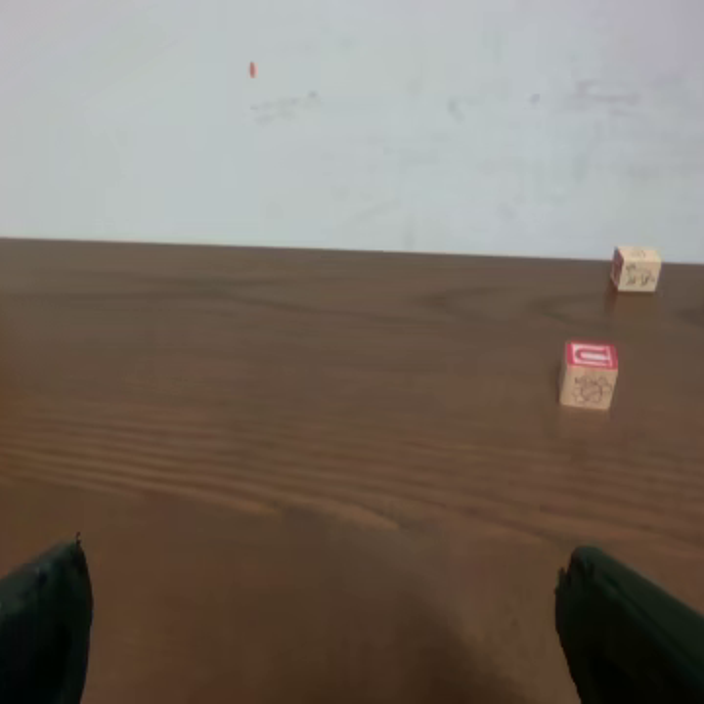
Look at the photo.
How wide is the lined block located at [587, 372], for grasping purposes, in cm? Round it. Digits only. 3
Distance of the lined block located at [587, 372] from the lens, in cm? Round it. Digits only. 38
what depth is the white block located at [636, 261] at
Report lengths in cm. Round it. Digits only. 51
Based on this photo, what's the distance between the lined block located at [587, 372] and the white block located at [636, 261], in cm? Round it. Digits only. 18
